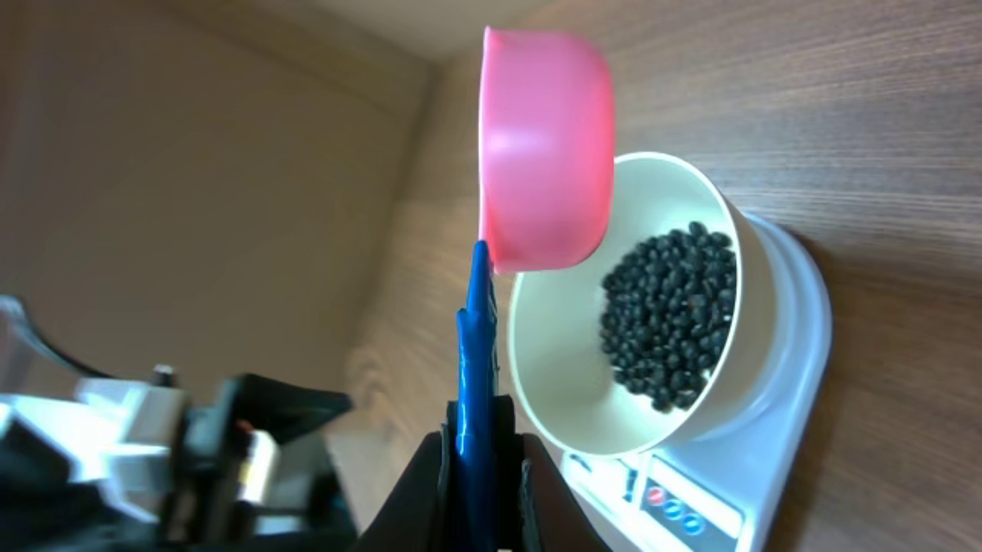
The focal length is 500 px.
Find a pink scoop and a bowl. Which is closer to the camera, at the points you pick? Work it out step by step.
Pink scoop: pixel (547, 91), depth ≈ 12.7 cm
Bowl: pixel (599, 420), depth ≈ 29.9 cm
Depths: 12.7 < 29.9
Closer: pink scoop
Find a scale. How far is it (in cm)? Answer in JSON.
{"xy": [686, 496], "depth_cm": 29.0}
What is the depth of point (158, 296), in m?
0.876
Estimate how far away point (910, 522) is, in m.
0.219
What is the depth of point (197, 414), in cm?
32.2
